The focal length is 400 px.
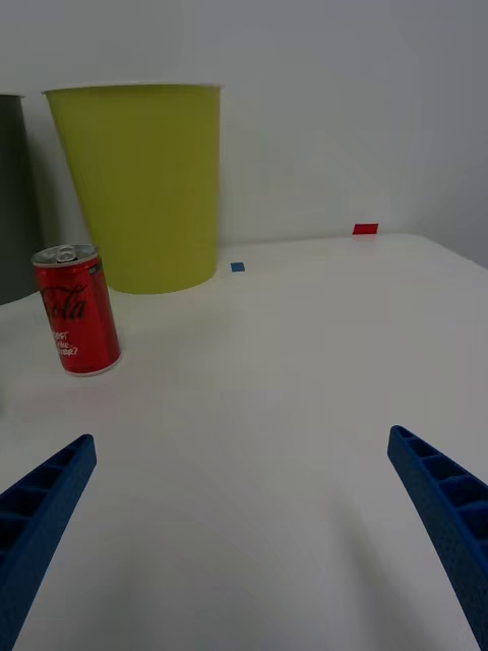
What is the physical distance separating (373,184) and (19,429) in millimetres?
631

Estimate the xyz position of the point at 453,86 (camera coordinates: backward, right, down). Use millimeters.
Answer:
(-613, 328, -372)

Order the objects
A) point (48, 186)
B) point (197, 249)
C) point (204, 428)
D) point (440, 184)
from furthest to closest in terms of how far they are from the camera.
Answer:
point (440, 184) > point (48, 186) > point (197, 249) > point (204, 428)

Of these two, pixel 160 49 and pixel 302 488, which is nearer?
pixel 302 488

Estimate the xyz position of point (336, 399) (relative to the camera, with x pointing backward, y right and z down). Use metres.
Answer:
(-0.315, 0.074, 0.058)

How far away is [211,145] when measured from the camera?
1.563ft

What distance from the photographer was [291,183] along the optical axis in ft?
2.157

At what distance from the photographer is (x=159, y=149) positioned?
0.426 meters

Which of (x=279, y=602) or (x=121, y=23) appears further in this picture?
(x=121, y=23)

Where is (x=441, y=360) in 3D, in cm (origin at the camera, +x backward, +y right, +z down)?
(-35.6, 17.9, 3.1)

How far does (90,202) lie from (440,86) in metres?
0.554

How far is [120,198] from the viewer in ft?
1.469

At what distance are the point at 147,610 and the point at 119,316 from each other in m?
0.324

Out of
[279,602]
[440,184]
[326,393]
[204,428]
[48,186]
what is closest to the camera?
[279,602]

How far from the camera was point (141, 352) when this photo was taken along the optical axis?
1.266 ft

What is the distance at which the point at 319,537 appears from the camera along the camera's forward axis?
214 mm

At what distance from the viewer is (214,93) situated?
45.1 centimetres

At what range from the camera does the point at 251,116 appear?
597 millimetres

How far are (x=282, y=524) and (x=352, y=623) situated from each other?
0.185 feet

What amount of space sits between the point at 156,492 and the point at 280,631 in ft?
0.335

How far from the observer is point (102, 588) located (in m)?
0.194

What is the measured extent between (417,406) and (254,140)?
482mm

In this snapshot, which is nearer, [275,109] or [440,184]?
[275,109]
